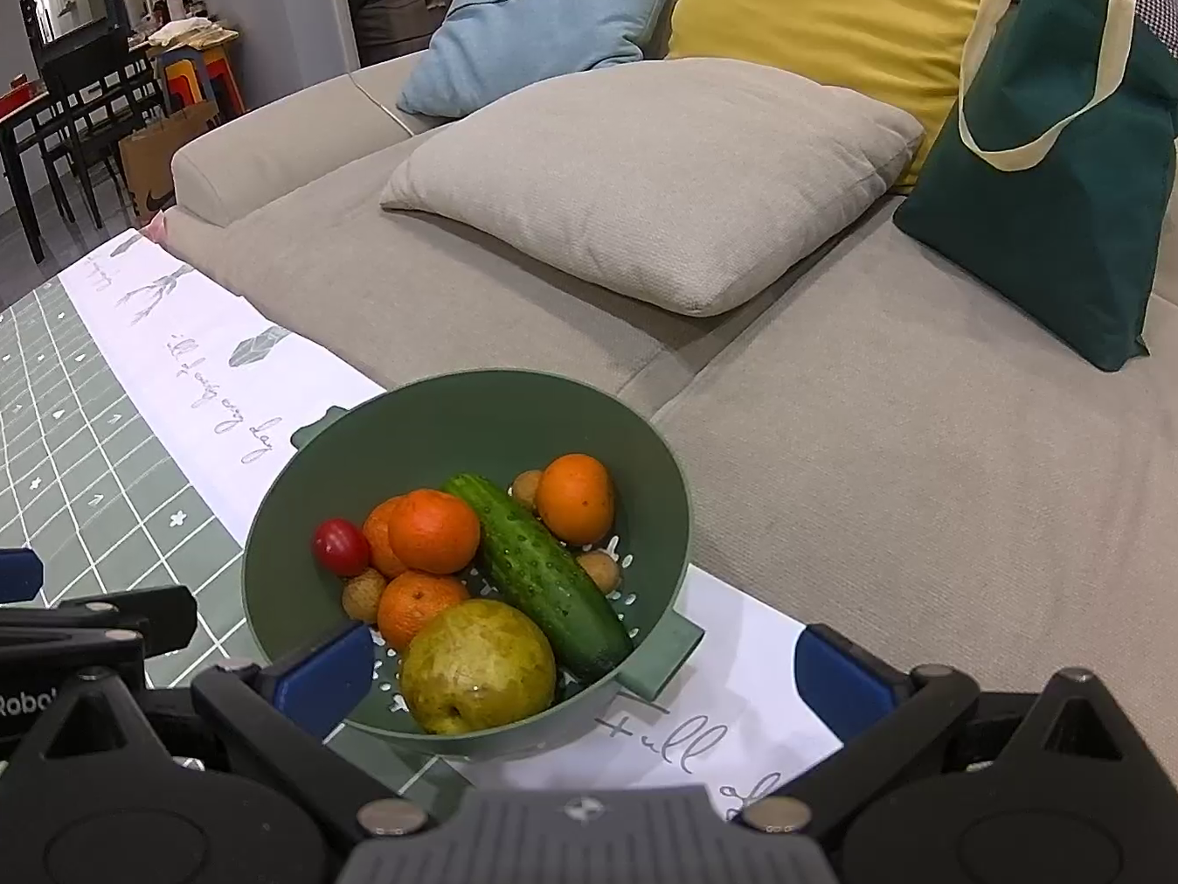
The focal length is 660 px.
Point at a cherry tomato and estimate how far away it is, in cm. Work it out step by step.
Position in the image: (341, 546)
Edges: (324, 522), (357, 575)
Span in the image = sqrt((357 - 324)**2 + (575 - 522)**2) = 62 px
Actual span ~ 3.0 cm
Depth = focal length * actual span / span in the image = 660 * 3.0 / 62 = 31.9 cm
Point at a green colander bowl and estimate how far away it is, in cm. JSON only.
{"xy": [474, 408], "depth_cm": 33.3}
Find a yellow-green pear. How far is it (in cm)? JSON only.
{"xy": [479, 666], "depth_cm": 23.1}
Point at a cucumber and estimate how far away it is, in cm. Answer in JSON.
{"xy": [549, 574], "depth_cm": 28.1}
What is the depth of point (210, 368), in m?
0.50
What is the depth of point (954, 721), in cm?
6.9
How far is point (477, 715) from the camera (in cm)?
22.5
